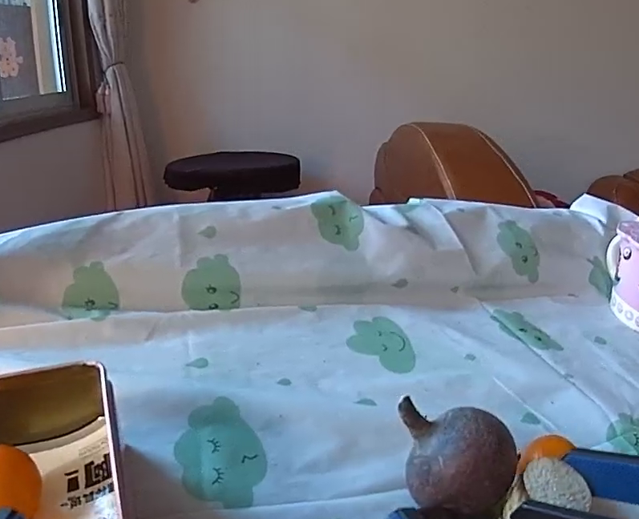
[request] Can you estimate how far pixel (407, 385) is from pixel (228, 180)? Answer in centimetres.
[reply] 182 centimetres
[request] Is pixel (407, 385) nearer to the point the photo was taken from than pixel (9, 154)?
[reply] yes
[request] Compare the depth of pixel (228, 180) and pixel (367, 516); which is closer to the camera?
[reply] pixel (367, 516)
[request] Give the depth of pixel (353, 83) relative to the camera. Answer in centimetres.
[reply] 237 centimetres
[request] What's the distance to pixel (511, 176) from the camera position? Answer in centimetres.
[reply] 134 centimetres
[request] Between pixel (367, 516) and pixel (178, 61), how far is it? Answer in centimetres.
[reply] 254 centimetres
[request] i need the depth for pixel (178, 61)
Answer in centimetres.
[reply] 234 centimetres
